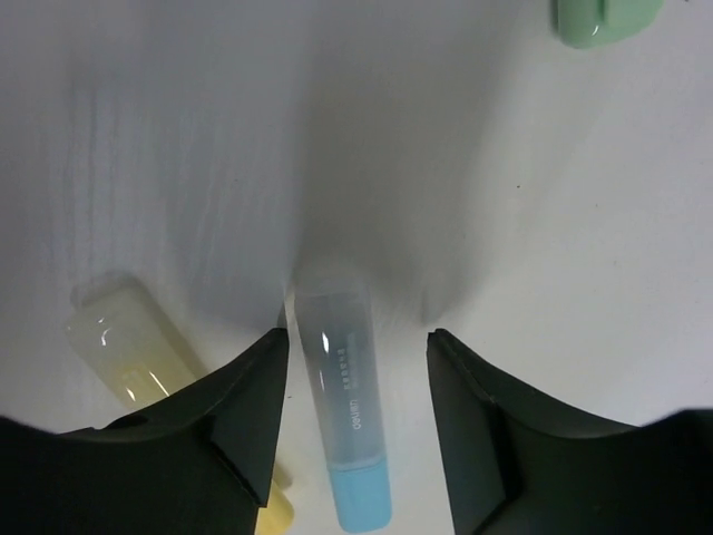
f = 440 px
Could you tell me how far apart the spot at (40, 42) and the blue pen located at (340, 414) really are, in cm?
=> 14.4 centimetres.
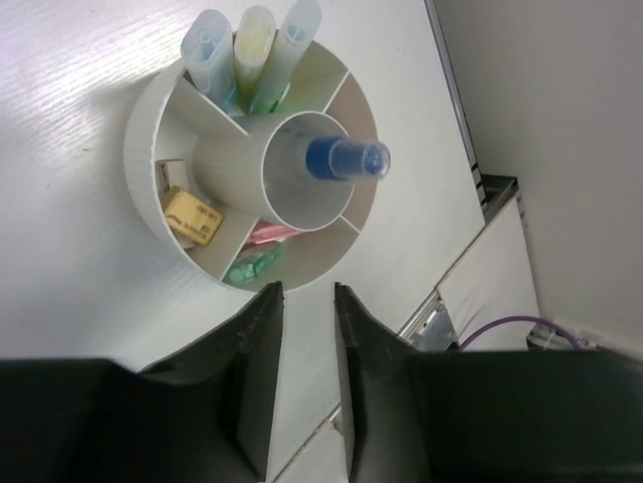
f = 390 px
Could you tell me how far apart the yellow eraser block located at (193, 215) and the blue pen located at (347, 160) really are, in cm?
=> 10.0 centimetres.
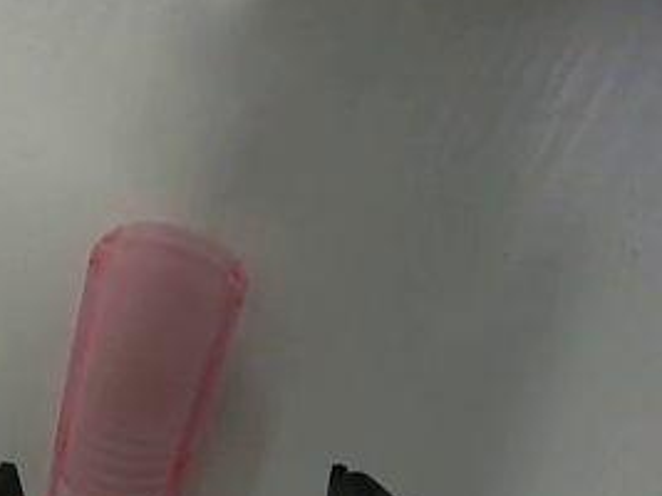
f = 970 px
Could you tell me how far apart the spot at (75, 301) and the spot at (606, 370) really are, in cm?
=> 9.5 centimetres.
